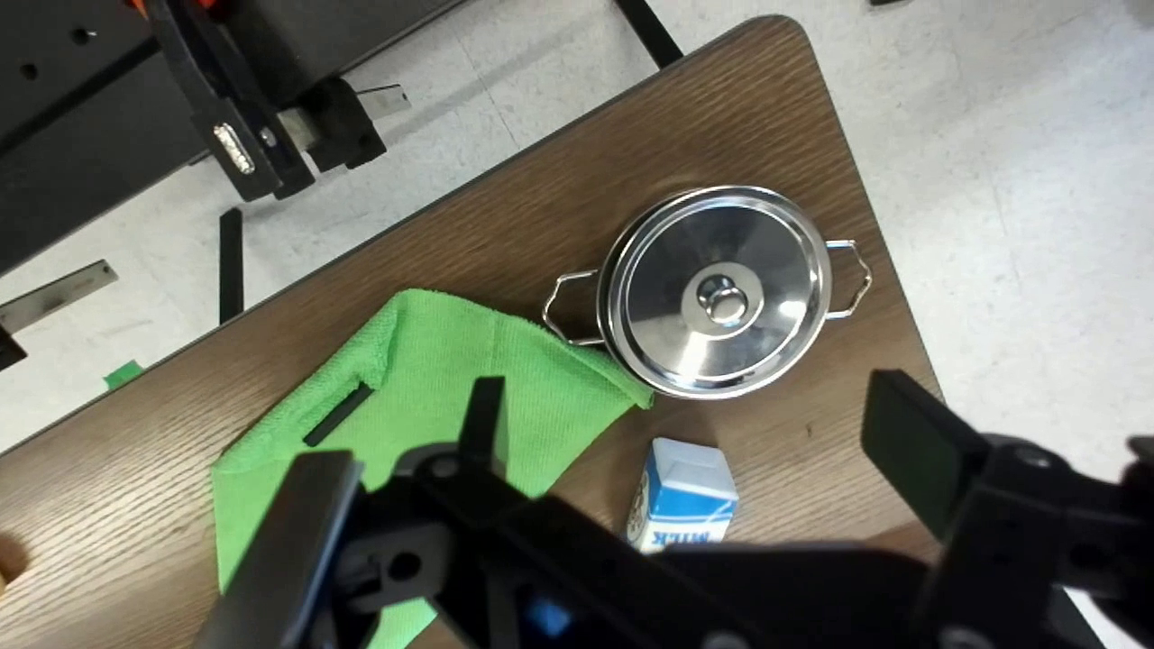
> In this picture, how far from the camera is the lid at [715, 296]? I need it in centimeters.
Roughly 28.9 centimeters.
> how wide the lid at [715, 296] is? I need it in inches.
Close to 4.0 inches.
